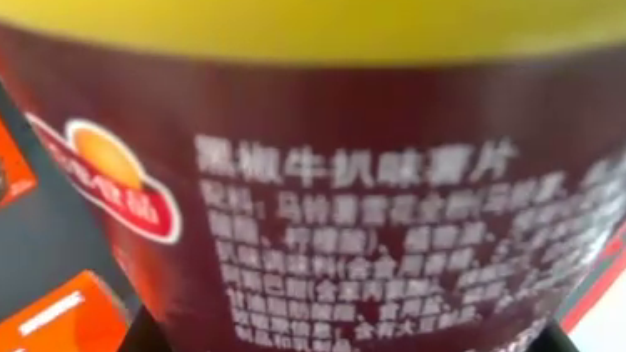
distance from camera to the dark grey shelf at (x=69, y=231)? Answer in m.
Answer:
0.340
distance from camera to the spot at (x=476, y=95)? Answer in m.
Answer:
0.031
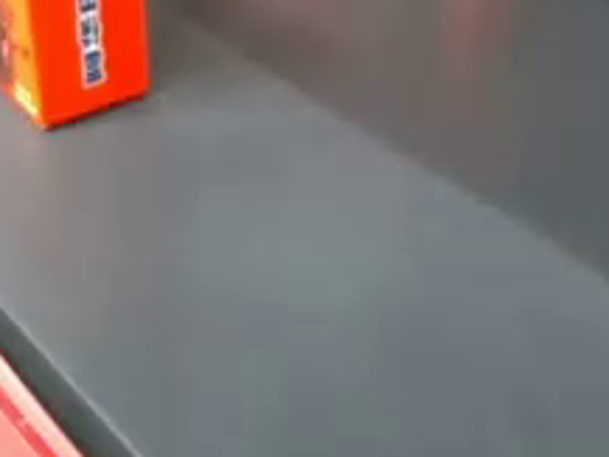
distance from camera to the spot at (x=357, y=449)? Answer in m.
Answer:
0.213
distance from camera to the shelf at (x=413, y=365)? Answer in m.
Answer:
0.233
